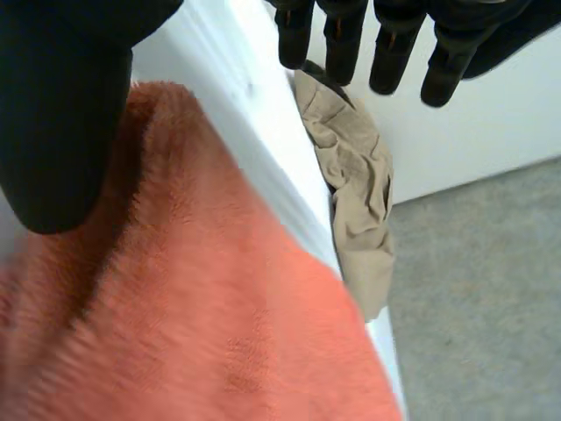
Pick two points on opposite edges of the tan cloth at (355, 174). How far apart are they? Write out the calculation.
Real size ≈ 35.2 cm
Edges: (334, 92), (387, 292)
Size in the image = sqrt((387 - 334)^2 + (292 - 92)^2) = 207 px
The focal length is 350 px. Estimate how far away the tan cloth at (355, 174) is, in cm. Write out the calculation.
Depth = focal length * real size / size in the image = 350 * 35.2 / 207 = 59.5 cm
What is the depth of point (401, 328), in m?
0.71
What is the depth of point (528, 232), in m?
0.70
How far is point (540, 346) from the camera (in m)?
0.58
